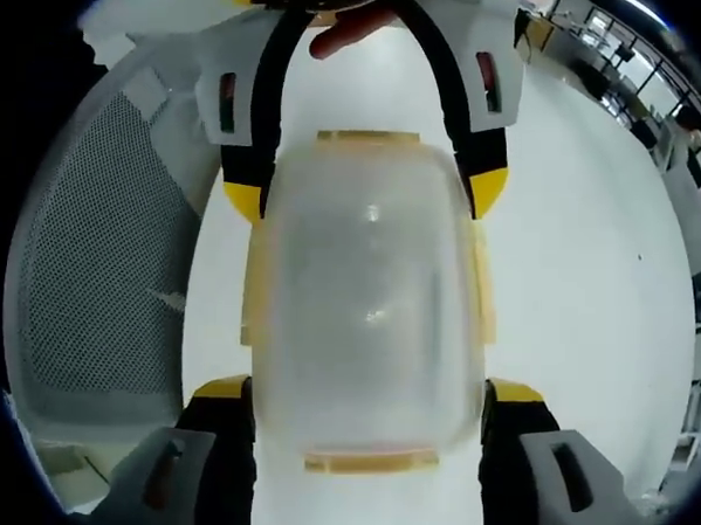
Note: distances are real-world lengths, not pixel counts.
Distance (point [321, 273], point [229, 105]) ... 11.2 cm
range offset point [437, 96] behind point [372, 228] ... 8.3 cm
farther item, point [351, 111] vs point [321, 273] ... Point [351, 111]
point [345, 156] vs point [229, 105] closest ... Point [229, 105]
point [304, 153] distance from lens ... 17.7 cm
